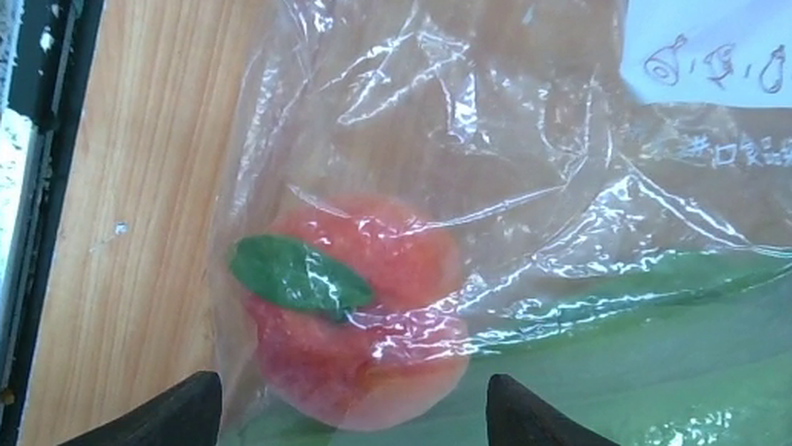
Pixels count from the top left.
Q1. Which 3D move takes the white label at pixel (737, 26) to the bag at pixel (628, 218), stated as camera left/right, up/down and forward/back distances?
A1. 2 centimeters left, then 5 centimeters down, then 2 centimeters forward

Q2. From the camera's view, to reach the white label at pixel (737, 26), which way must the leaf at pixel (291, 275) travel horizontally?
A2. right

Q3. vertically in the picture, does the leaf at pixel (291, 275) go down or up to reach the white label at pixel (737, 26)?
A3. up

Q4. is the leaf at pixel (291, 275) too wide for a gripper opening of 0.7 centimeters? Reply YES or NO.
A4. YES

